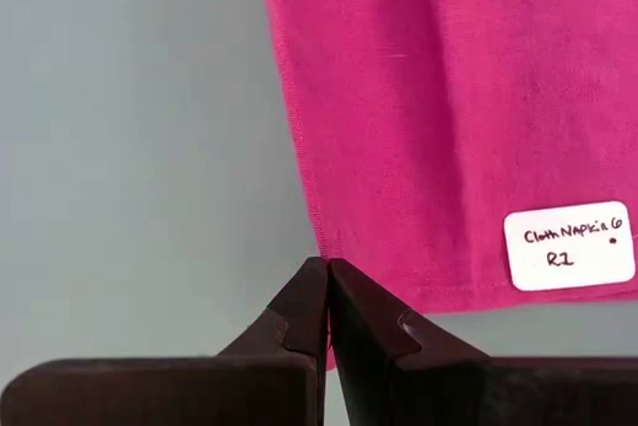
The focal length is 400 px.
The tag measures 1.2in across.
Looking through the camera, the tag is about 6.2in away.
Measured along its longest side, the tag is about 1.9in.
